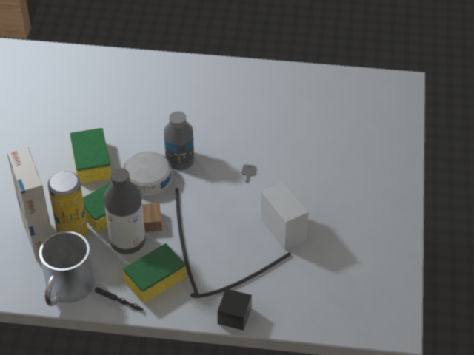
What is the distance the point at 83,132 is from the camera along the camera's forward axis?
200.1cm

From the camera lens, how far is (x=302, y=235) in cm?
186.9

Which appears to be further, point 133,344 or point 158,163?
point 133,344

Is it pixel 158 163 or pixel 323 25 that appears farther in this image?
pixel 323 25

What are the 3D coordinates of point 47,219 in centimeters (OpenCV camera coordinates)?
(-31.1, 6.8, 179.7)

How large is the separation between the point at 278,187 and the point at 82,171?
0.356m

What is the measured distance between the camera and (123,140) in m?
2.045

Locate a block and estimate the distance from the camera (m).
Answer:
(234, 309), 1.744 m

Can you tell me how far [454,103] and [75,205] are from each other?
1530mm

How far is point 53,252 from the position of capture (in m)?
1.805

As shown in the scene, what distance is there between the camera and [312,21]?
3.280 m

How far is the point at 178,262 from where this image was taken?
1.805 meters

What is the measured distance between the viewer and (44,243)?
176.9 centimetres

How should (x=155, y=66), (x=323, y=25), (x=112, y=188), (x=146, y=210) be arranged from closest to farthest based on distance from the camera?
(x=112, y=188)
(x=146, y=210)
(x=155, y=66)
(x=323, y=25)

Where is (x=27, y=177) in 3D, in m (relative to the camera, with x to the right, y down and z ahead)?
(-0.333, -0.001, 1.748)

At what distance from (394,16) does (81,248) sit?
176.6 cm

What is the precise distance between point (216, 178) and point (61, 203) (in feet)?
1.024

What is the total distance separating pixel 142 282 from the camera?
1779 millimetres
